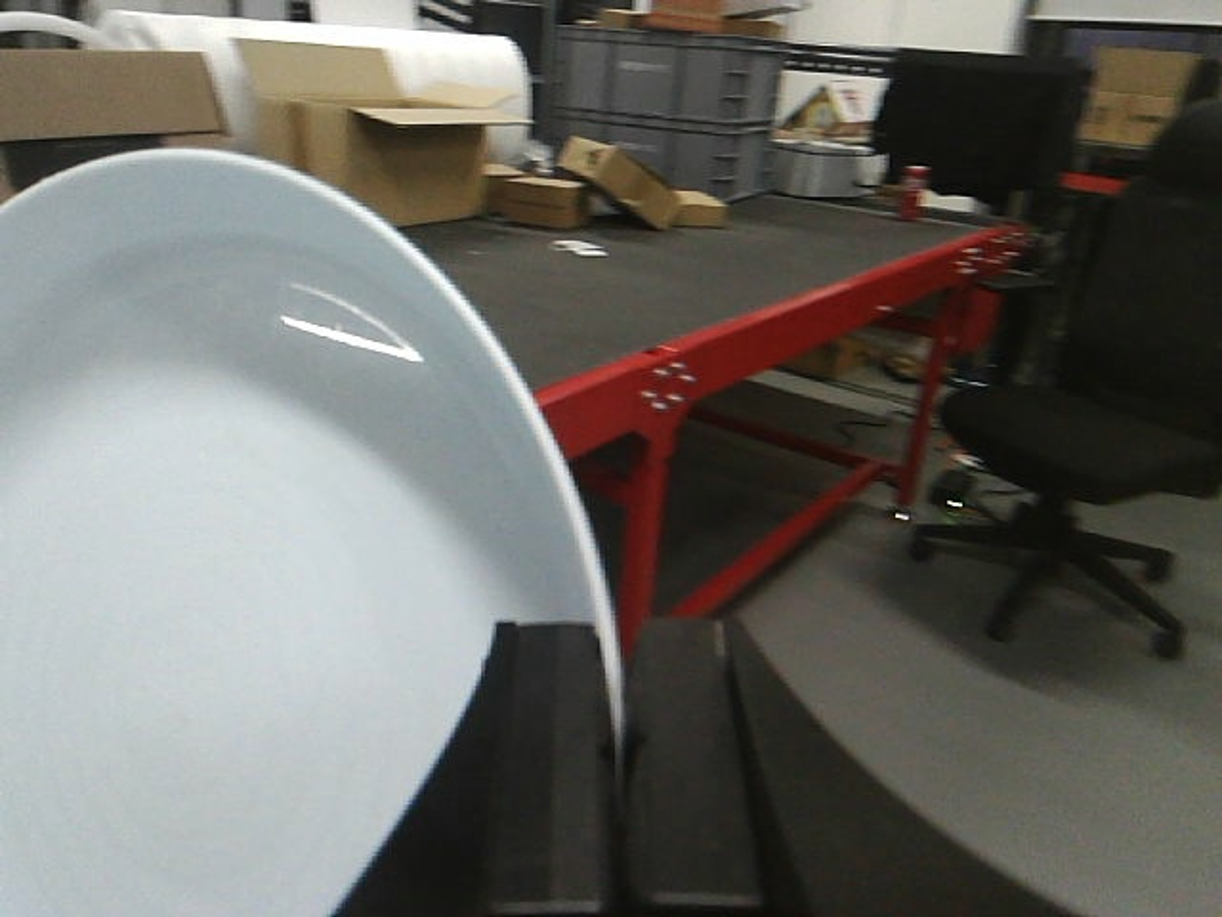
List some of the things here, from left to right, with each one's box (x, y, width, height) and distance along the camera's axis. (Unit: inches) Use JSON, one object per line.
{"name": "cardboard box", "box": [483, 162, 44, 52], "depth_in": 80.3}
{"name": "cardboard box", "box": [500, 176, 90, 53], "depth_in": 78.9}
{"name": "gray plastic crate", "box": [554, 27, 231, 97], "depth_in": 87.3}
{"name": "gray plastic crate", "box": [554, 109, 221, 92], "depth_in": 102.9}
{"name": "cardboard box", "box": [558, 136, 120, 93], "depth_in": 79.8}
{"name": "cardboard box", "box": [672, 189, 55, 38], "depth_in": 86.4}
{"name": "black monitor", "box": [873, 50, 215, 160], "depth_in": 100.3}
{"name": "black office chair", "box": [911, 101, 311, 558], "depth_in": 87.4}

